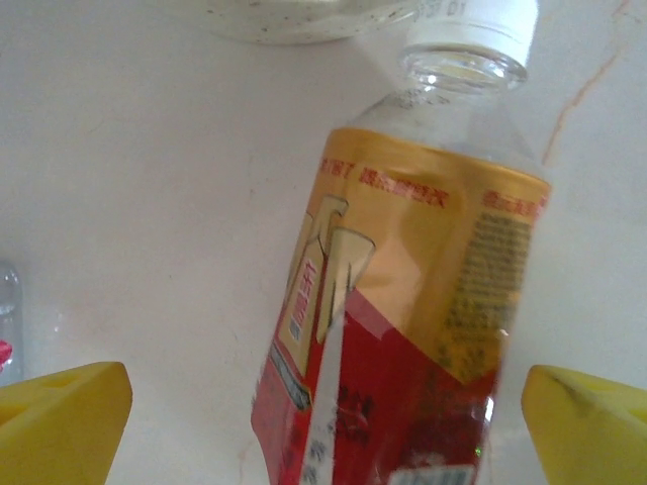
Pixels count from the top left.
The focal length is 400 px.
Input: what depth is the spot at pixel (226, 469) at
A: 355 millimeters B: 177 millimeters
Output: B
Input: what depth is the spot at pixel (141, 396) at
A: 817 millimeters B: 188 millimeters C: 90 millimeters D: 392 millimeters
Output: B
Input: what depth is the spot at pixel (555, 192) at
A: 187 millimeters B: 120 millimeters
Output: B
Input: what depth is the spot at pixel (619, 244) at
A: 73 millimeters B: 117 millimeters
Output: B
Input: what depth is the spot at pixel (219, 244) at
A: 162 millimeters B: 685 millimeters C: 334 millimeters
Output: A
